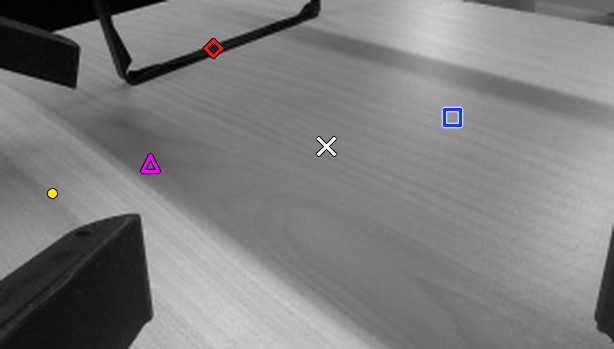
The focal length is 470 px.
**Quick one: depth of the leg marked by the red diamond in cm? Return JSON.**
{"estimate_cm": 31.6}

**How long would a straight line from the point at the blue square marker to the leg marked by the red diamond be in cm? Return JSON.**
{"estimate_cm": 16.8}

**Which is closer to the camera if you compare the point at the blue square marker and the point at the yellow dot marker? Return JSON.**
{"estimate": "point at the yellow dot marker"}

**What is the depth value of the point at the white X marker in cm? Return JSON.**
{"estimate_cm": 21.8}

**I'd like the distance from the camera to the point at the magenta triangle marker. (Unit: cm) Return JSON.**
{"estimate_cm": 21.5}

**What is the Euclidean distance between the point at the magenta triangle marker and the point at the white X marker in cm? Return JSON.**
{"estimate_cm": 8.0}

